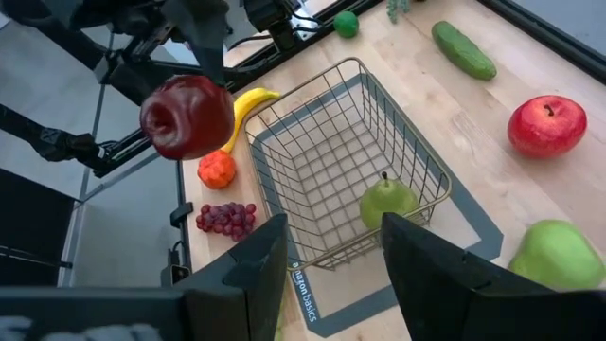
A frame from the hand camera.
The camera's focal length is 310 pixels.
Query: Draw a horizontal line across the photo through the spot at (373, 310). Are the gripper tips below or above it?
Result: The gripper tips appear above the spot at (373, 310) in the photo.
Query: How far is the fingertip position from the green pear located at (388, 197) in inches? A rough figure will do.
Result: 12 inches in a straight line.
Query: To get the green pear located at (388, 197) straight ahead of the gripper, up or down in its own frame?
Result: Move down.
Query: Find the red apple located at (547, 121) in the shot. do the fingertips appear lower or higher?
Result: In the shot, the fingertips appear lower than the red apple located at (547, 121).
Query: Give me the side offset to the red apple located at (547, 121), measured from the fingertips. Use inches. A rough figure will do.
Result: 11 inches right, roughly.
